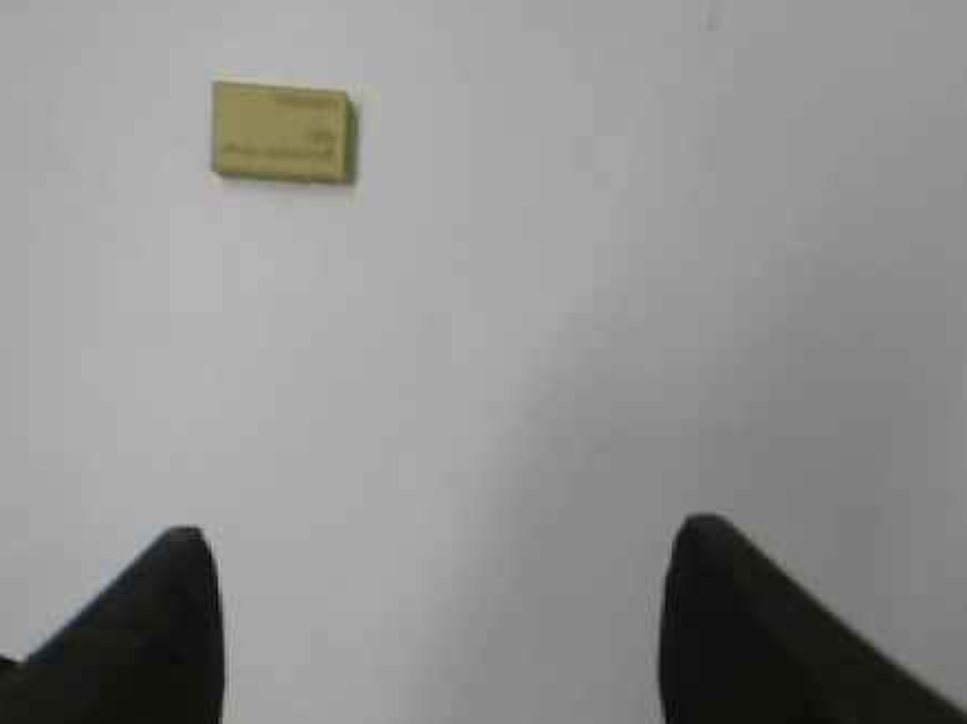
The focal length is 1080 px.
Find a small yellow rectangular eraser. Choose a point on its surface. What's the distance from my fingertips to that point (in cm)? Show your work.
Where the fingertips would meet: pixel (445, 604), depth ≈ 12.1 cm
Small yellow rectangular eraser: pixel (272, 133), depth ≈ 25.3 cm
Ahead = object depth − fingertip depth = 25.3 − 12.1 = 13.2 cm
Right of the fingertips ≈ -4.2 cm
Down from the fingertips ≈ -8.3 cm
Straight-line distance = √(ahead² + right² + down²) = √(13.2² + (-4.2)² + (-8.3)²) = 16.1 cm
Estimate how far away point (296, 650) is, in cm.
27.1
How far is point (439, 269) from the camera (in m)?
0.27
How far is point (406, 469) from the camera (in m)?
0.27
